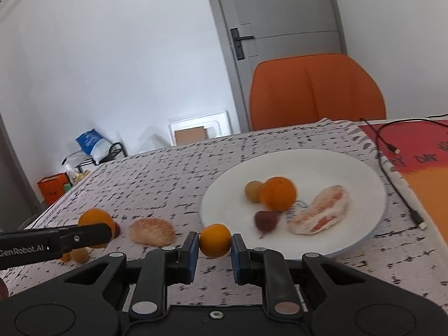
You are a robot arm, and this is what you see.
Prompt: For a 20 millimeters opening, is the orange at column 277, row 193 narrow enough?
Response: no

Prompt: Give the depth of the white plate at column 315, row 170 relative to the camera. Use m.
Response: about 0.308 meters

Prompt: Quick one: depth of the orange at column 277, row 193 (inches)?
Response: about 10.3 inches

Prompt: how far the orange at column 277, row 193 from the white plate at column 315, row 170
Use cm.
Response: about 8.5 centimeters

